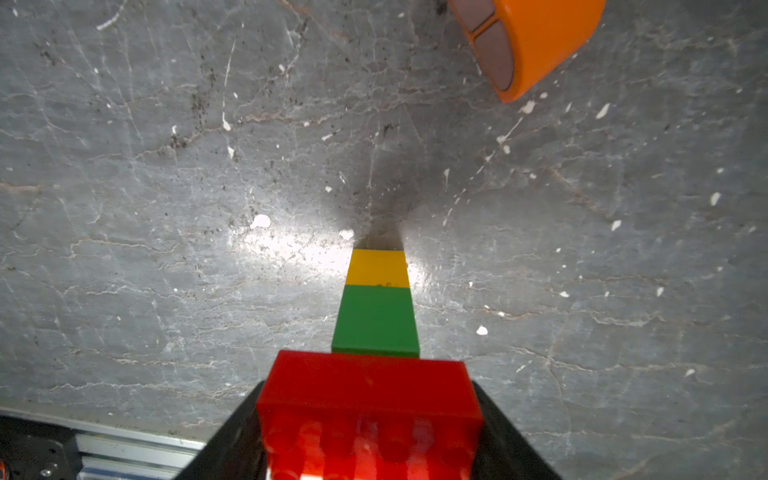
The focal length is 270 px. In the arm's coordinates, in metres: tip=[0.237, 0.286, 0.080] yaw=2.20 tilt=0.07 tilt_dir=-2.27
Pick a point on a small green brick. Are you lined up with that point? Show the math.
Small green brick: pixel (377, 321)
Going straight down, the gripper lands at: (371, 394)
Error right in the picture: about 0.002 m
Error up in the picture: about 0.013 m
Picture right, in the arm's axes = (cos(yaw), sin(yaw)) = (cos(2.20), sin(2.20)) = (-0.589, 0.808)
Picture up, in the arm's axes = (-sin(yaw), cos(yaw)) = (-0.808, -0.589)
Move = error right * picture right + error up * picture up = 0.002 * (-0.589, 0.808) + 0.013 * (-0.808, -0.589) = (-0.012, -0.006) m
Target = tip + move = (0.237, 0.286) + (-0.012, -0.006) = (0.225, 0.280) m
Distance to move = sqrt((-0.012)^2 + (-0.006)^2) = 0.013 m
Lined up (within 0.02 m)? 0.013 < 0.02, so yes
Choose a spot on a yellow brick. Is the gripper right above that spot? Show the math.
Yellow brick: pixel (377, 267)
Going straight down, the gripper lands at: (371, 394)
Error right in the picture: about 0.003 m
Error up in the picture: about 0.015 m
Picture right, in the arm's axes = (cos(yaw), sin(yaw)) = (cos(2.20), sin(2.20)) = (-0.589, 0.808)
Picture up, in the arm's axes = (-sin(yaw), cos(yaw)) = (-0.808, -0.589)
Move = error right * picture right + error up * picture up = 0.003 * (-0.589, 0.808) + 0.015 * (-0.808, -0.589) = (-0.014, -0.006) m
Target = tip + move = (0.237, 0.286) + (-0.014, -0.006) = (0.223, 0.280) m
Distance to move = sqrt((-0.014)^2 + (-0.006)^2) = 0.015 m
Lined up (within 0.02 m)? 0.015 < 0.02, so yes
